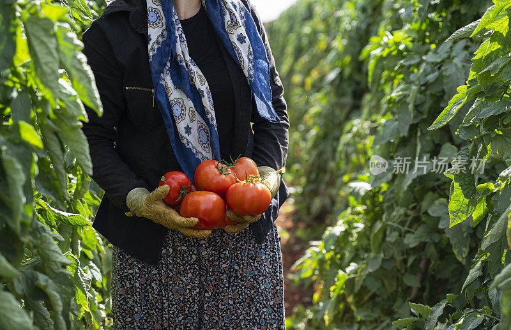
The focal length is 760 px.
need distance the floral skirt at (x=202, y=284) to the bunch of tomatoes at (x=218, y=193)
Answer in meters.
0.24
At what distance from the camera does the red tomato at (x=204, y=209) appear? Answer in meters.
1.67
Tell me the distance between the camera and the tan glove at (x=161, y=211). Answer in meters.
1.69
